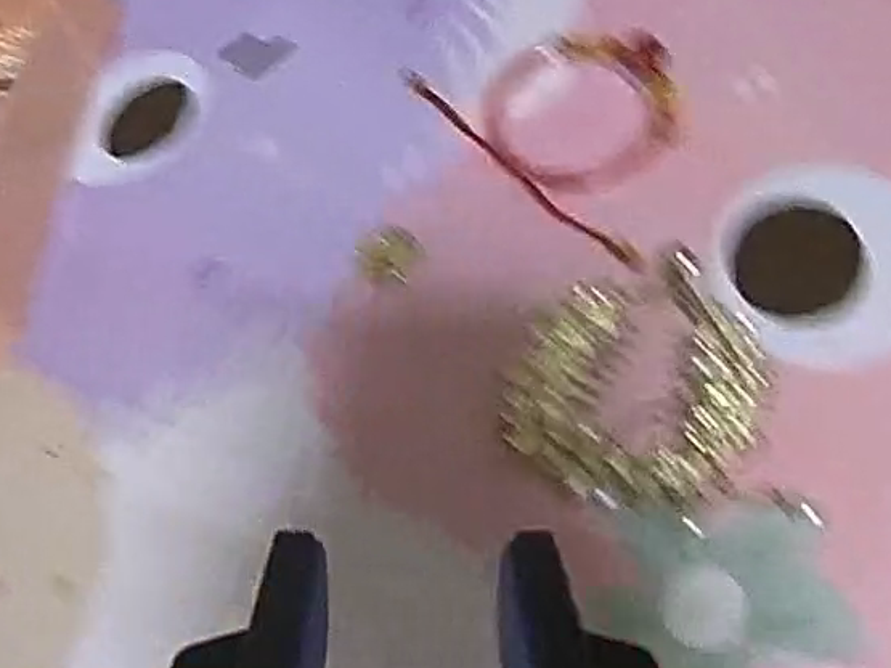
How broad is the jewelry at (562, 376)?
0.069 meters

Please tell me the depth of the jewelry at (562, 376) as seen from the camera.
0.270 meters

